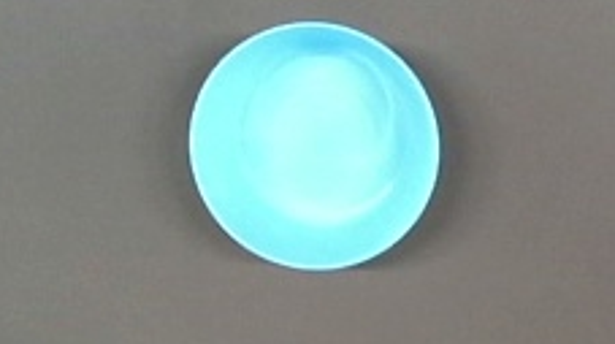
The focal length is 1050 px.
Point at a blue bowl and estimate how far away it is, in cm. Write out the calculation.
Location: (312, 134)
Edges: (191, 146), (437, 146)
Apparent span = 437 - 191 = 246 px
True span ≈ 12.1 cm
Distance from the camera = focal length * true span / apparent span = 1050 * 12.1 / 246 = 51.6 cm
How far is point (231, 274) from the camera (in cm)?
56.4
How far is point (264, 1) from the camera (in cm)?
52.5
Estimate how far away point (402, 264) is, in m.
0.565
